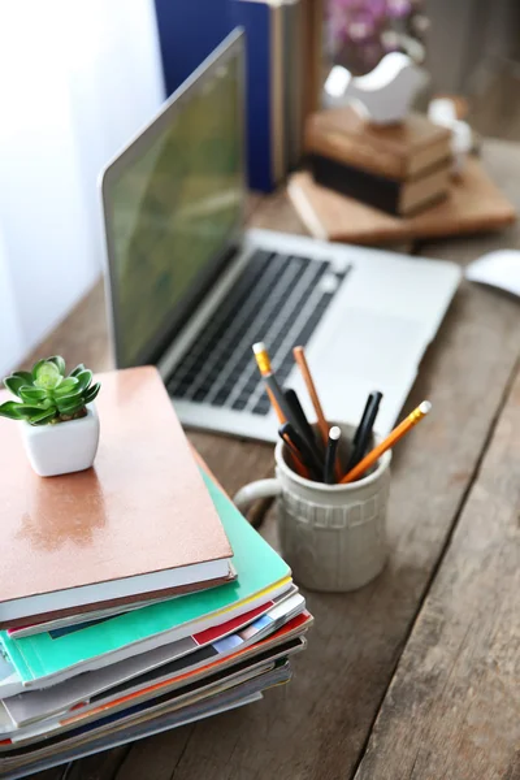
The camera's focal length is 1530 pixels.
(1) Compare the white figurine at (377, 89) with the ceramic pencil cup at (328, 521): which one is closer to the camera?
Solution: The ceramic pencil cup
(2) Estimate how far from the lens the laptop keyboard at (250, 320) is.
Solution: ~1.43 metres
(3) Is it the laptop at (250, 276) or the pencil at (312, 391) that's closer to the camera?
Solution: The pencil
